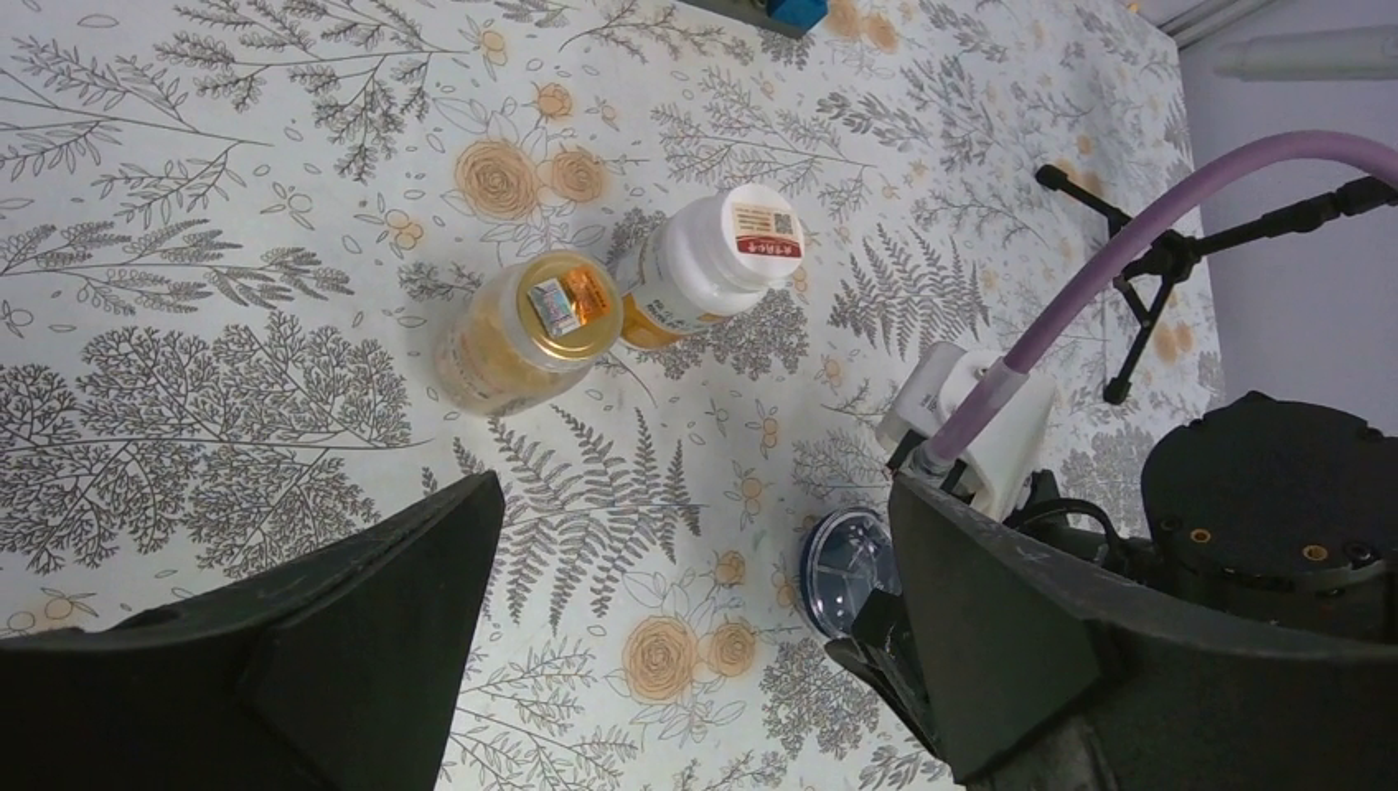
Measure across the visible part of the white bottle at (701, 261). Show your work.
Physical size ≈ 4.6 cm
Endpoints: (678, 213), (728, 317)
Apparent size = sqrt((728 - 678)^2 + (317 - 213)^2) = 115 px
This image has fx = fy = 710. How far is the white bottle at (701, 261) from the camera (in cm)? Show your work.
Depth = focal length * physical size / apparent size = 710 * 4.6 / 115 = 28.4 cm
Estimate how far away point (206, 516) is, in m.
0.252
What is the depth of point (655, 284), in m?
0.298
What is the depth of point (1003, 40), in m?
0.585
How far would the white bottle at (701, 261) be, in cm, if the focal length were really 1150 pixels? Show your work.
Depth = focal length * physical size / apparent size = 1150 * 4.6 / 115 = 46.0 cm
